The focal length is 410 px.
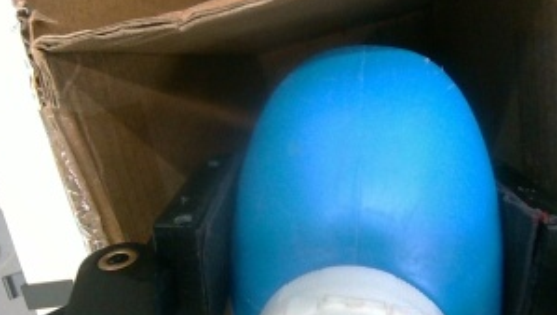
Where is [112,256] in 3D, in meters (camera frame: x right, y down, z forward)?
(-0.028, 0.017, 0.070)

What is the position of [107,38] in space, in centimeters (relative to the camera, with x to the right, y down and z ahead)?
(-3.0, -2.1, 7.3)

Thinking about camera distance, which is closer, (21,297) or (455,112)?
(455,112)

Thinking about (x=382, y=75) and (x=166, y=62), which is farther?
(x=166, y=62)

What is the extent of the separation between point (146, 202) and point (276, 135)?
0.102ft

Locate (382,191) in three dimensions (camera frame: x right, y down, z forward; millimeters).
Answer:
(18, 6, 69)

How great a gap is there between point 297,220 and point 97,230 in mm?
38

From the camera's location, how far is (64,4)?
8.6cm

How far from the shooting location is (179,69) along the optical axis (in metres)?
0.127

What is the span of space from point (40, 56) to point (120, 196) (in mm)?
32

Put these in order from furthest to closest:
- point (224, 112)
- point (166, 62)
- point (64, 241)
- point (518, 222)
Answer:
point (64, 241)
point (224, 112)
point (166, 62)
point (518, 222)

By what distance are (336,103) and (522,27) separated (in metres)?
0.044

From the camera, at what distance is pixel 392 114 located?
0.075m

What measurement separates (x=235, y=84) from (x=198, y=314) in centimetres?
11.8

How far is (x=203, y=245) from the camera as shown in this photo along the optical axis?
0.230 feet

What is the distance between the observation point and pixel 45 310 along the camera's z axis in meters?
0.327

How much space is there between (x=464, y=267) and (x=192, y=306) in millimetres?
49

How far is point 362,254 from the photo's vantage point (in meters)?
0.068

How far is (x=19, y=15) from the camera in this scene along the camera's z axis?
0.251 feet

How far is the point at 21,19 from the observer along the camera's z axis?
76 mm

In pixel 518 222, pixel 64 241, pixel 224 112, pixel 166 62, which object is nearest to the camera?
pixel 518 222

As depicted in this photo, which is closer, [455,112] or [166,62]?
[455,112]

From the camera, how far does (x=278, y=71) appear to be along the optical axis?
0.723 ft
